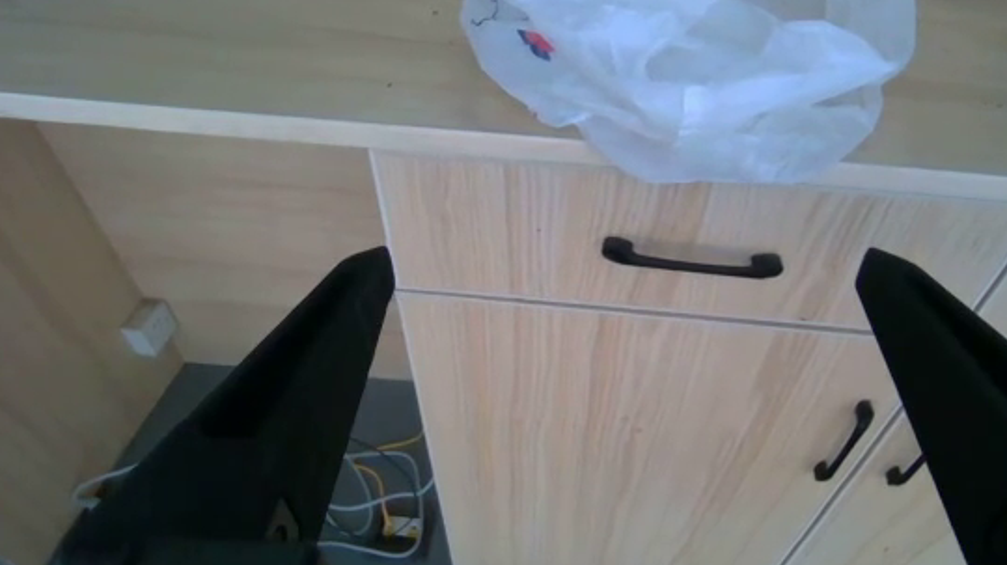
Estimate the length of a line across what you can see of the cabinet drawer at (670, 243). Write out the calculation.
True size ≈ 43.4 cm
Opposite edges: (389, 220), (996, 271)
Apparent size = √((996 - 389)² + (271 - 220)²) = 609 px
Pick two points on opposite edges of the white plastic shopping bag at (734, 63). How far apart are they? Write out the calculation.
True size ≈ 23.8 cm
Opposite edges: (482, 63), (905, 63)
Apparent size = 905 - 482 = 423 px
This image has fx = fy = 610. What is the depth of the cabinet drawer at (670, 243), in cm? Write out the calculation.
Depth = focal length × true size / apparent size = 610 × 43.4 / 609 = 43.5 cm
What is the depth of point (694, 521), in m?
0.715
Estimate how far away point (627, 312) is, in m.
0.481
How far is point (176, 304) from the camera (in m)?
1.174
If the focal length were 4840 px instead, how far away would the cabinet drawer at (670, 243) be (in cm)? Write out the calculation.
Depth = focal length × true size / apparent size = 4840 × 43.4 / 609 = 344.9 cm
